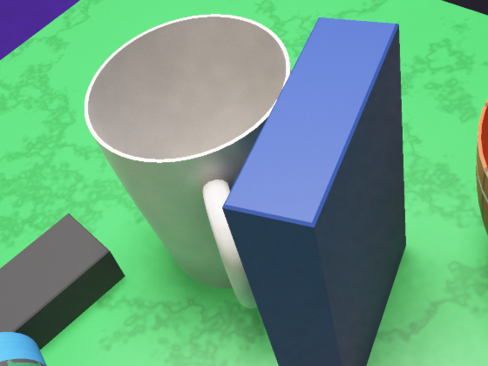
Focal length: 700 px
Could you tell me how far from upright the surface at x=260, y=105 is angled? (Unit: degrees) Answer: 5
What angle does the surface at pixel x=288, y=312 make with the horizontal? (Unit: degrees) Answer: 90
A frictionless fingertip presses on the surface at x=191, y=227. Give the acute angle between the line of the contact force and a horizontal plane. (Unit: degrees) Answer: 5
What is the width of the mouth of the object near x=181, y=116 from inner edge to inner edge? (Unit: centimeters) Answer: 8
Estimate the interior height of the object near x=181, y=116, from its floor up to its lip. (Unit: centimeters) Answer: 9
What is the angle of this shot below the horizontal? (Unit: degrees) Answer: 48
